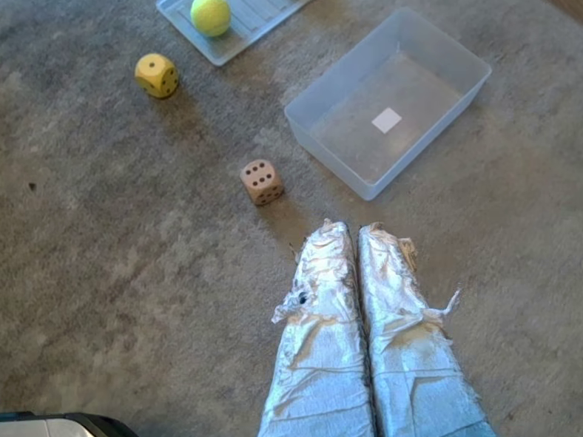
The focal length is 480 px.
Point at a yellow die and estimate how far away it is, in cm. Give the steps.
Pixel: (157, 76)
Edge pixels: (144, 88), (171, 61)
Apparent size = sqrt((171 - 144)^2 + (88 - 61)^2) = 38 px
Physical size: about 6.1 cm
Depth = focal length * physical size / apparent size = 480 * 6.1 / 38 = 77.1 cm
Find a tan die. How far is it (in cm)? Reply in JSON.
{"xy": [263, 181], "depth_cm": 68.0}
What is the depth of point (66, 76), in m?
0.81
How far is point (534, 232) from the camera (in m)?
0.69
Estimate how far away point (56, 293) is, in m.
0.70
